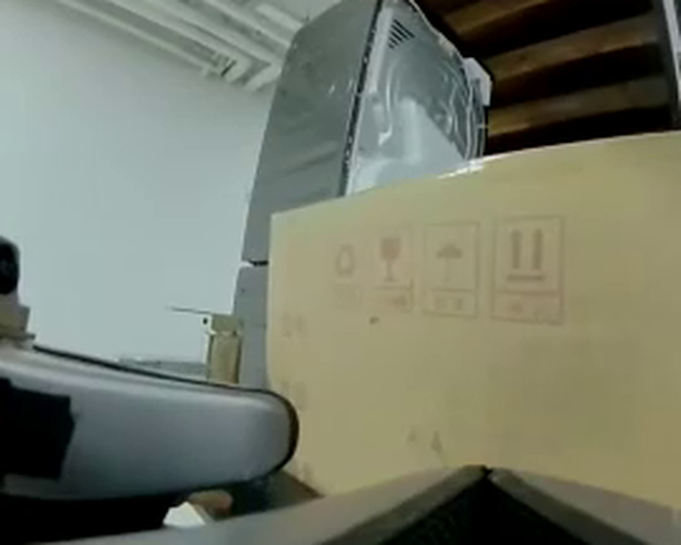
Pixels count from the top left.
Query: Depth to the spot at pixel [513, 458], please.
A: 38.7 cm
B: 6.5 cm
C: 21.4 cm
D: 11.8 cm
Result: C
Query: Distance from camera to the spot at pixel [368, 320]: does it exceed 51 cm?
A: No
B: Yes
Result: A
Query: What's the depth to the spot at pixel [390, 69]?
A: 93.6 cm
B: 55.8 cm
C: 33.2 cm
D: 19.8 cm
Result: A
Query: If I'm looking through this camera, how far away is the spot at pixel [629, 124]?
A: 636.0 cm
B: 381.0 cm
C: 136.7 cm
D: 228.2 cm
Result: C
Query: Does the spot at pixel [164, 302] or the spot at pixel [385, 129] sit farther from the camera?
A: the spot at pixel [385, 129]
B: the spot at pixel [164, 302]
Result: B
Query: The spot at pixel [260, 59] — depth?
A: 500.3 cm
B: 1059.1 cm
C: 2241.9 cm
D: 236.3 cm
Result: D
